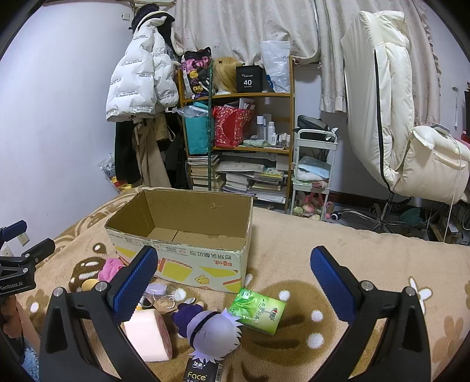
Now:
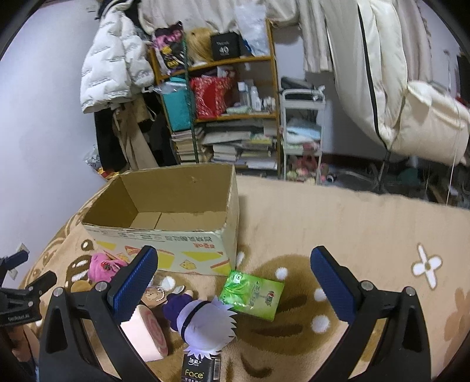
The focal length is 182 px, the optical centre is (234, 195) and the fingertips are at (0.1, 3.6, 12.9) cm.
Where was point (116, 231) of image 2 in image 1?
[141, 241]
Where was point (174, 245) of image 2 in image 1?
[195, 260]
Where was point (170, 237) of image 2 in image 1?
[195, 252]
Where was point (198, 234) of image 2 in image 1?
[220, 252]
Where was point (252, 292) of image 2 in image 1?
[259, 308]
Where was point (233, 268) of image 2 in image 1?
[243, 287]
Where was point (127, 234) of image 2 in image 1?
[152, 245]
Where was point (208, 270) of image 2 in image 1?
[220, 286]
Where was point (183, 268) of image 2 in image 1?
[196, 282]
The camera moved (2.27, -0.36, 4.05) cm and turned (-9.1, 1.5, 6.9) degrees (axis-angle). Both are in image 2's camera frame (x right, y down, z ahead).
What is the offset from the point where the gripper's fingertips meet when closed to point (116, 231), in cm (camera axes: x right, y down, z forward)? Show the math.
Match in image 1: (141, 241)
Lens distortion: too large to triangulate
Depth by eye ≈ 20.8 cm
Right of the camera ≈ -16.2 cm
Down from the camera ≈ 5.1 cm
Offset = (right, down, depth) - fingertips = (-16.2, 5.1, 20.8) - (0.1, 3.6, 12.9) = (-16.3, 1.5, 7.9) cm
Between the fingers? no
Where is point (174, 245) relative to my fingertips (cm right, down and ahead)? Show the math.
Match in image 1: (195, 260)
Lens distortion: too large to triangulate
Depth by eye ≈ 21.2 cm
Right of the camera ≈ -7.5 cm
Down from the camera ≈ 6.3 cm
Offset = (right, down, depth) - fingertips = (-7.5, 6.3, 21.2) - (0.1, 3.6, 12.9) = (-7.6, 2.7, 8.3) cm
Between the fingers? no
